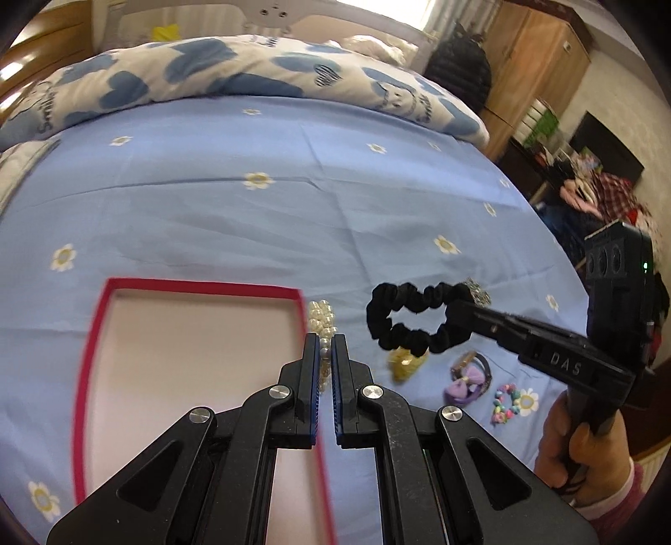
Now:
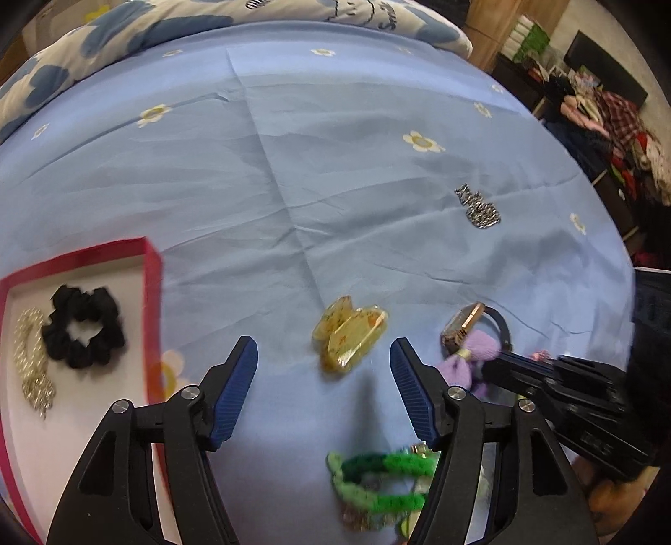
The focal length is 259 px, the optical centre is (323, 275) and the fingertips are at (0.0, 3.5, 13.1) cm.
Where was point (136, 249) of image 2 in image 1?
[285, 296]
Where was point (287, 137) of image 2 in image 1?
[366, 235]
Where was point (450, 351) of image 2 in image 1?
[456, 377]
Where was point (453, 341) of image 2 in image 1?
[459, 371]
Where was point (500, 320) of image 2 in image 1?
[484, 362]
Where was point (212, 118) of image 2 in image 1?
[311, 202]
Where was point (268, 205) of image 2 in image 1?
[360, 282]
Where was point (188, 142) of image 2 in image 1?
[297, 220]
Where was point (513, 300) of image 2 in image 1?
[494, 353]
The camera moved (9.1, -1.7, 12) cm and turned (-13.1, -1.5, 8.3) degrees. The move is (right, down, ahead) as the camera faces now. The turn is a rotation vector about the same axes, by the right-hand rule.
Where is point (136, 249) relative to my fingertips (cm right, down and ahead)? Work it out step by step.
Match in image 1: (285, 296)
Lens distortion: too large to triangulate
Depth by eye ~ 14.0 cm
Right of the camera ~ -12.5 cm
Down from the camera ~ -1.7 cm
Offset = (right, down, depth) - fingertips = (-12.5, -1.7, 14.0) - (0.0, 3.5, 13.1) = (-12.5, -5.2, 0.9) cm
Between the fingers? no
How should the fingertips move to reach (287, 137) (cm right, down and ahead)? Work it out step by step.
Match in image 1: (366, 235)
Lens distortion: too large to triangulate
Depth by eye ~ 22.4 cm
Right of the camera ~ -3.5 cm
Down from the camera ~ -13.4 cm
Offset = (right, down, depth) - fingertips = (-3.5, -13.4, 22.4) - (0.0, 3.5, 13.1) = (-3.5, -16.9, 9.3) cm
Between the fingers? no
